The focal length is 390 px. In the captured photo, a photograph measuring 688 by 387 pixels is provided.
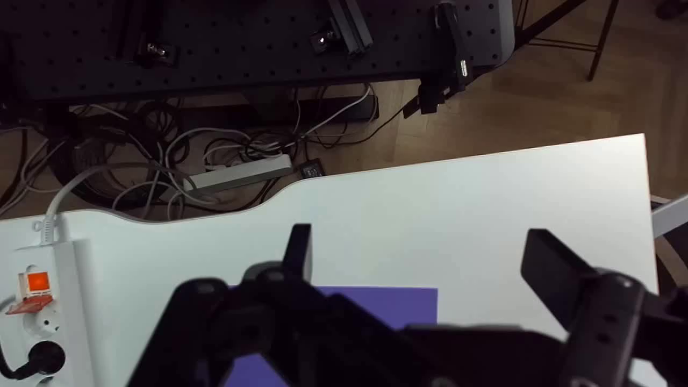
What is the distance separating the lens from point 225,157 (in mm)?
1193

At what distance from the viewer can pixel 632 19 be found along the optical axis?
1336 mm

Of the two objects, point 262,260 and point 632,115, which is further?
point 632,115

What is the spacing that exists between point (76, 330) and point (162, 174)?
2.535 ft

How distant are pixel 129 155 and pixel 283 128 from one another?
0.47 m

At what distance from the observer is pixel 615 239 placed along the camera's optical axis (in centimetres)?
54.2

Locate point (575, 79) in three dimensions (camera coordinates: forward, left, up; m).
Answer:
(1.322, -0.770, 0.390)

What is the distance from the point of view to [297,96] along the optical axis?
1.17m

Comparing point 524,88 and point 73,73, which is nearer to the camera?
point 73,73

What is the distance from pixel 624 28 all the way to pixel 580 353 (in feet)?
5.42

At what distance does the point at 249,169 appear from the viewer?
45.81 inches

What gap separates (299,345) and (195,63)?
467 mm

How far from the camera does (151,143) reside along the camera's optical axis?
1.16 meters

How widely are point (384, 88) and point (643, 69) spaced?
902 millimetres

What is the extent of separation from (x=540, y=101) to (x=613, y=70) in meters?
0.28

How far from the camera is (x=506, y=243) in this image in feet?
1.74

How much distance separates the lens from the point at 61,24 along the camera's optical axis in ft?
1.53

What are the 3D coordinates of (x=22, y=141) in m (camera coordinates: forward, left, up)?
(1.172, 0.961, 0.162)

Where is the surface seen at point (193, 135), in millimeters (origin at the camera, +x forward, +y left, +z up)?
(1182, 458, 181)

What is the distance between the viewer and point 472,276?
528 mm

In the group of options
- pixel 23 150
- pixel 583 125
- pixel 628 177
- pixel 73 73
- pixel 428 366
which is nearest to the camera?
pixel 428 366

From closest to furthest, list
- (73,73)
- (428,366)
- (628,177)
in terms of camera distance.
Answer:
(428,366)
(73,73)
(628,177)

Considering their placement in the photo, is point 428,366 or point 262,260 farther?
point 262,260
